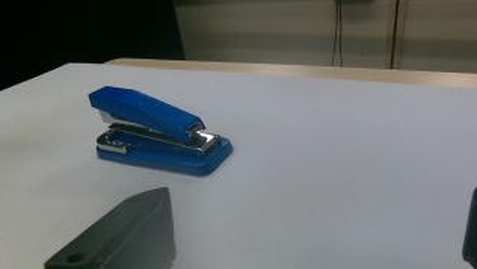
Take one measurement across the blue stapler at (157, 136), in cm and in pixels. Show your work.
True span ≈ 5.6 cm
Endpoints: (153, 166), (163, 104)
Span in the image = √((163 − 153)² + (166 − 104)²) = 63 px
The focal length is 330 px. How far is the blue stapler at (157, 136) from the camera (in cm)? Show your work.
Distance = focal length × true span / span in the image = 330 × 5.6 / 63 = 29.3 cm
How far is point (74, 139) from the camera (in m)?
0.354
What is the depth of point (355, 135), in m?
0.305
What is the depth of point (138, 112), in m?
0.282
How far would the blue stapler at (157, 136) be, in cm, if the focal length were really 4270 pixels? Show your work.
Distance = focal length × true span / span in the image = 4270 × 5.6 / 63 = 379.6 cm
